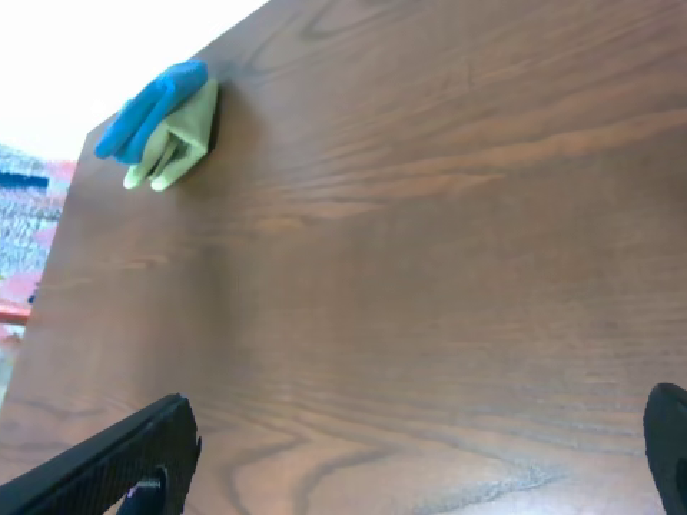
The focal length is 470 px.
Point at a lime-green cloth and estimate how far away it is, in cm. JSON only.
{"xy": [179, 138], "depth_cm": 55.6}
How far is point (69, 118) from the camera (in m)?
0.96
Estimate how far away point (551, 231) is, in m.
0.28
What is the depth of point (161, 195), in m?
0.64
